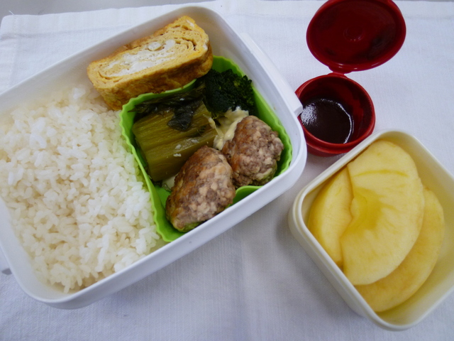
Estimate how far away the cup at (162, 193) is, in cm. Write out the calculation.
Edges: (153, 217), (288, 136)
Physical span ≈ 10.7 cm
Apparent span = √((288 − 153)² + (217 − 136)²) = 157 px
Focal length ≈ 310 px
Depth = focal length × physical span / apparent span = 310 × 10.7 / 157 = 21.1 cm
